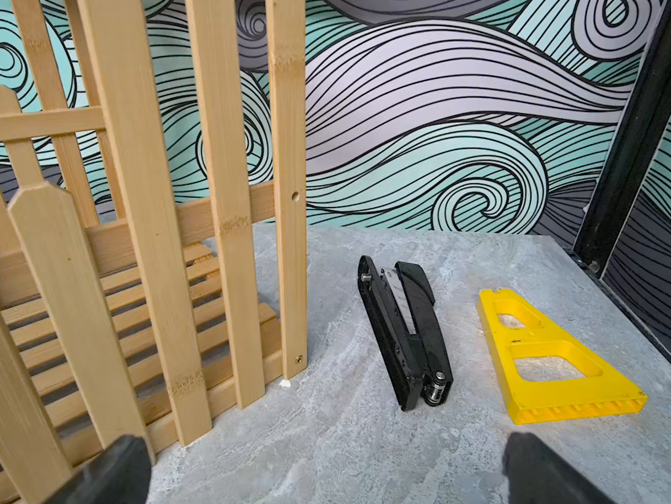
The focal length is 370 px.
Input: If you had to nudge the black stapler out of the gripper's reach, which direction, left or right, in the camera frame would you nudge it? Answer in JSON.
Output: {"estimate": "right"}
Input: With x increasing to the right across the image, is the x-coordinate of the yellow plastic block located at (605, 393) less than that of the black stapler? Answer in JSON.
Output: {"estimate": "no"}
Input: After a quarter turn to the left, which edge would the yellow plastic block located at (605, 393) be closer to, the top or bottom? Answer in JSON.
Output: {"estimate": "top"}
